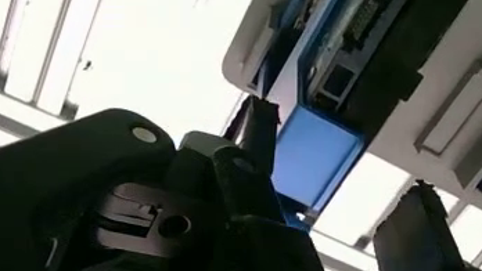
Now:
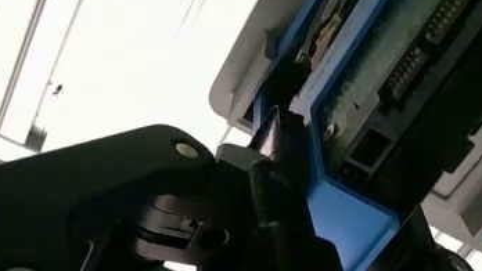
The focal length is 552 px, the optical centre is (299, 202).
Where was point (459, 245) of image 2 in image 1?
[454, 201]
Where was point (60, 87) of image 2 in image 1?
[89, 63]
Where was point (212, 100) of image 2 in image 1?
[225, 70]
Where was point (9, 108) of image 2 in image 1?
[44, 84]
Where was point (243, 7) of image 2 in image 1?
out of view
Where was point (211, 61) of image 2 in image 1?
[222, 35]
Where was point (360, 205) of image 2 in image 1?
[341, 131]
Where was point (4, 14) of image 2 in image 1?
out of view
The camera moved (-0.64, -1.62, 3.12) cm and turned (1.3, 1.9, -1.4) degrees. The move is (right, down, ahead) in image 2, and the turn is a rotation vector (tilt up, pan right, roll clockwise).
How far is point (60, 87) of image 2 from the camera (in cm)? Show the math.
Match in image 1: (89, 63)
Lens distortion: small
Without the rotation = (89, 63) rotated by (-1.3, -1.9, 1.4) degrees = (72, 69)
Shift in y = 69 - 87 = -18 px
Pixels from centre = 69 - 202 = -133 px
Depth = (focal length × move down - pixels from centre × move ahead) / shift = (552 × (-1.62) - (-133) × 3.12) / (-18) = (-894.24 - (-414.96)) / (-18) = -479.28 / (-18) = 26.6 cm
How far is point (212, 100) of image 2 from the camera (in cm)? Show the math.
Match in image 1: (225, 70)
Lens distortion: small
Without the rotation = (225, 70) rotated by (-1.3, -1.9, 1.4) degrees = (210, 81)
Shift in y = 81 - 100 = -19 px
Pixels from centre = 81 - 202 = -121 px
Depth = (focal length × move down - pixels from centre × move ahead) / shift = (552 × (-1.62) - (-121) × 3.12) / (-19) = (-894.24 - (-377.52)) / (-19) = -516.72 / (-19) = 27.2 cm
